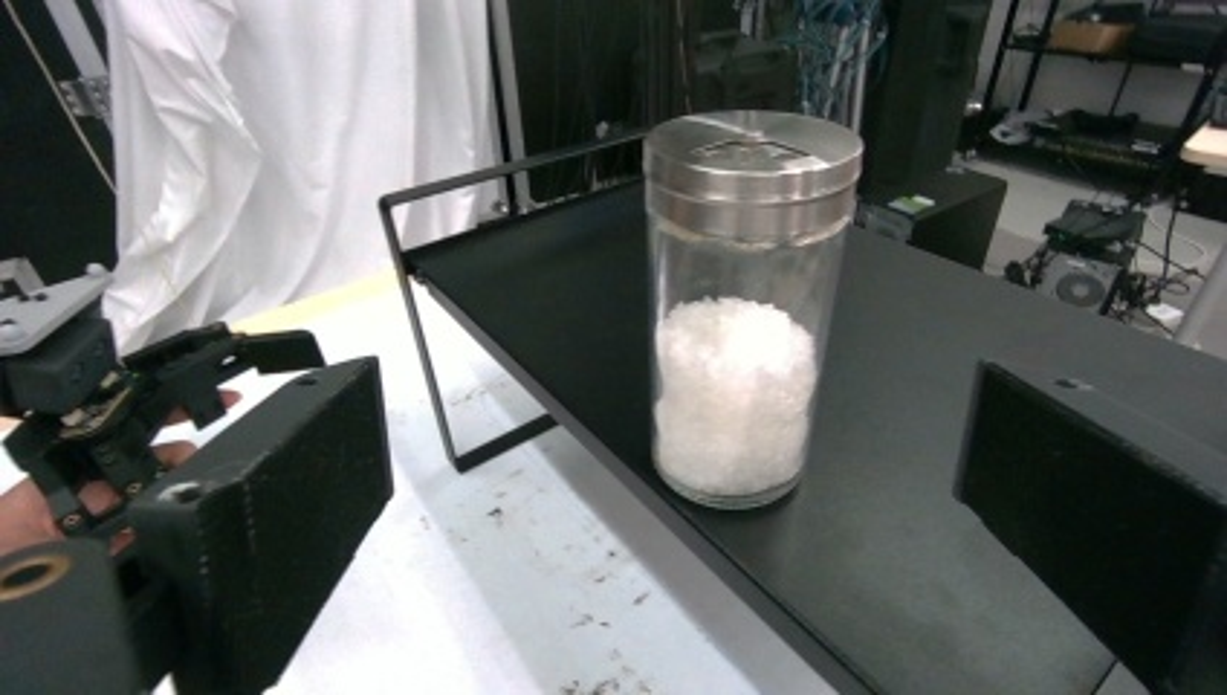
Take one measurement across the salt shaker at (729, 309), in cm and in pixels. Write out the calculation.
Real span ≈ 4.3 cm
Edge pixels: (655, 309), (831, 309)
Span in the image = 831 - 655 = 176 px
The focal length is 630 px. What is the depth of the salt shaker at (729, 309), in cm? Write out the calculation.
Depth = focal length × real span / span in the image = 630 × 4.3 / 176 = 15.4 cm
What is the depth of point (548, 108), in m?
2.103
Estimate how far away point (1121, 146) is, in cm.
231.7
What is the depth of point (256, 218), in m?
1.630
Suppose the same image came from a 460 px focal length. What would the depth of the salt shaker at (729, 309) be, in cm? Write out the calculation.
Depth = focal length × real span / span in the image = 460 × 4.3 / 176 = 11.2 cm
